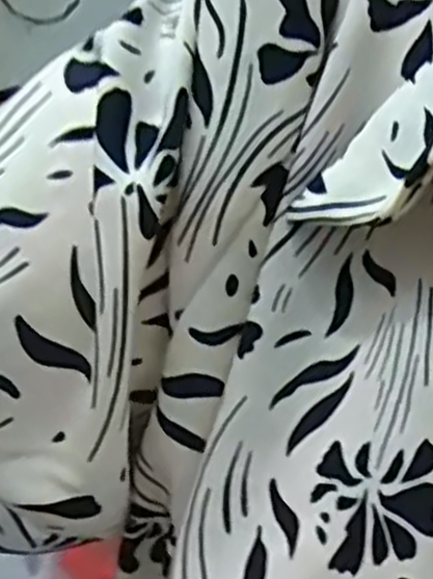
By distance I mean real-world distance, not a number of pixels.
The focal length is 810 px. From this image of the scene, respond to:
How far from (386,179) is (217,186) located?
0.034m

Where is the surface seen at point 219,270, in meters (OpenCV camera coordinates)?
(0.001, -0.004, 0.174)

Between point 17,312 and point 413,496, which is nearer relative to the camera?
point 413,496

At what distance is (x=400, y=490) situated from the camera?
0.473ft

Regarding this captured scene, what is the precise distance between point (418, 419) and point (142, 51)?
3.91 inches

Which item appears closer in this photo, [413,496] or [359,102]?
[413,496]

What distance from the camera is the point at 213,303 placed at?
176mm

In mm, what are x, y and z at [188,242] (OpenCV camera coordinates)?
(-6, -9, 173)

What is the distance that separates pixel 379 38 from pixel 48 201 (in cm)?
7.7

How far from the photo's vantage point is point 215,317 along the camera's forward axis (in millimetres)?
177

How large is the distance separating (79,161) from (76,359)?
0.138ft

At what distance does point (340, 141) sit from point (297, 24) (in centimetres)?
2.5

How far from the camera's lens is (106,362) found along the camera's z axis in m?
0.168

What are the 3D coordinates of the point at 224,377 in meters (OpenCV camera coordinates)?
(0.002, 0.020, 0.179)

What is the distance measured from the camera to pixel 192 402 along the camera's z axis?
180mm

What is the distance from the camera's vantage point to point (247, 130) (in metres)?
0.170

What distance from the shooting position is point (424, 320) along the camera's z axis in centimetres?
15.4

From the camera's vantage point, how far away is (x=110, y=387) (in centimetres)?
17.0

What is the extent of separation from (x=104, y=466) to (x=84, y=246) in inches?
1.88

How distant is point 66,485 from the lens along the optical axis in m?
0.180

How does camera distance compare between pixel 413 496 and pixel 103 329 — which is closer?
pixel 413 496
